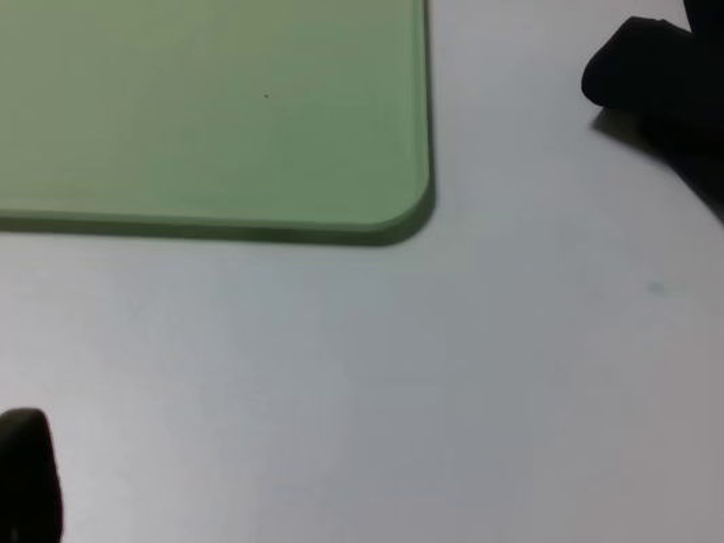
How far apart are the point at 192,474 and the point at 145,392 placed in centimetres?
4.3

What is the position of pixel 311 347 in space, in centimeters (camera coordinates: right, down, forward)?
(-2.3, 3.4, 37.8)

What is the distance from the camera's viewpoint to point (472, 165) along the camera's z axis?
1.419ft

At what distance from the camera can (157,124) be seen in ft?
1.408

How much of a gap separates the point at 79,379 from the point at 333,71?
20.9cm

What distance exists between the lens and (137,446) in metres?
0.352

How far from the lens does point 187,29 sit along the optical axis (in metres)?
0.462

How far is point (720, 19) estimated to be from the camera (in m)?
0.469

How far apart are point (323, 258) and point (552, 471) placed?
0.465 ft

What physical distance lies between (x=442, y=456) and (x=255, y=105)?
20.6 cm

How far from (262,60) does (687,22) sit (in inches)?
9.87

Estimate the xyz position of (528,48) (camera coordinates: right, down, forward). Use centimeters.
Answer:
(9.5, -12.8, 47.4)

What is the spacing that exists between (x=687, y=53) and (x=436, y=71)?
129mm

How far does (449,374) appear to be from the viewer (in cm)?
37.5

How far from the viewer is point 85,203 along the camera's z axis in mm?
405

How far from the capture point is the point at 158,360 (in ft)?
1.218

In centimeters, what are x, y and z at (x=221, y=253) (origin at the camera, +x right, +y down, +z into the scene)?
(-6.8, -0.9, 39.9)

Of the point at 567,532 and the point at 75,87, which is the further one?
the point at 75,87

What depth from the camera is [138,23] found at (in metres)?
0.462
